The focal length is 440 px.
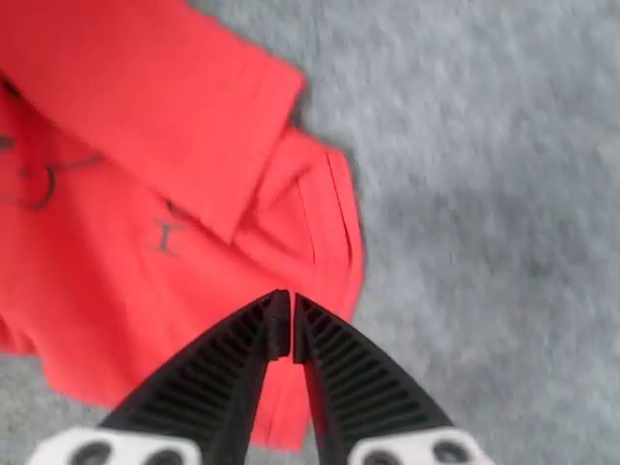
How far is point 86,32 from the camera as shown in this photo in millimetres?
180

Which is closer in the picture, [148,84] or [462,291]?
[148,84]

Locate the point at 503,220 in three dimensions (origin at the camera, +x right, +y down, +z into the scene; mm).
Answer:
(92, -6, 219)

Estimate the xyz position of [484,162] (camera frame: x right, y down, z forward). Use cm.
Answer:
(8.0, -3.4, 21.1)

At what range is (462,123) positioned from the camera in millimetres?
205

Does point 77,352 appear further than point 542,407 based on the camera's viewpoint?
No

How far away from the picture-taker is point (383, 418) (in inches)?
3.30

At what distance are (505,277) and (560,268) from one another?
0.098 ft

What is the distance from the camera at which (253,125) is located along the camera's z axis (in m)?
0.19

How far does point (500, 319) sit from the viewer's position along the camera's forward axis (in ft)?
0.76

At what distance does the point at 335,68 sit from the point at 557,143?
0.11 meters

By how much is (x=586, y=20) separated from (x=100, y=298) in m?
0.26

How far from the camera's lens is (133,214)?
0.653 ft

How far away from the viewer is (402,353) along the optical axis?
231mm

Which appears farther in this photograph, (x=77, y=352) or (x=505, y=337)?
(x=505, y=337)

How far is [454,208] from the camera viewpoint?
215 mm

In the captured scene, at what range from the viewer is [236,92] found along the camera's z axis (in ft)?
0.63

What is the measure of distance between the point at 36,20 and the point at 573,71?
0.24m

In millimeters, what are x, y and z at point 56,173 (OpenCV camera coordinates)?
(-120, -27, 200)

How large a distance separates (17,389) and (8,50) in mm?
160

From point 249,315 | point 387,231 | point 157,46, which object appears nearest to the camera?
point 249,315

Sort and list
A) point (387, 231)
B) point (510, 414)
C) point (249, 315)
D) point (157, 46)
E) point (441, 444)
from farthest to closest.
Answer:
point (510, 414), point (387, 231), point (157, 46), point (249, 315), point (441, 444)

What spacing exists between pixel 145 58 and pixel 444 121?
0.441 ft
